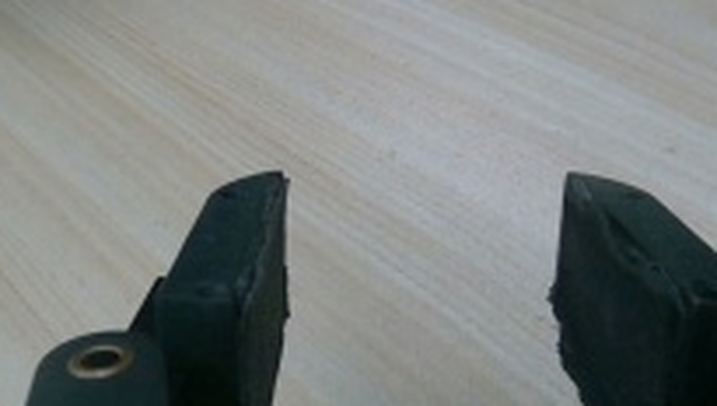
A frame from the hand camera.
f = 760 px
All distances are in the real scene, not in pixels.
> How far are pixel (648, 386) and pixel (253, 61) from each other?
That's roughly 0.161 m.
> How far are pixel (599, 148) and pixel (236, 351) from each other?
That's roughly 0.124 m.
> How far are pixel (246, 358) and pixel (99, 229) from each other?
That's roughly 0.129 m.
> Depth estimate for pixel (99, 229), please.
Approximately 0.190 m.
> What's the z-distance of pixel (246, 358) from the camera?
0.074 m from the camera.
> Roughly how much farther back than pixel (236, 351) is pixel (599, 148)?
0.101 m behind.
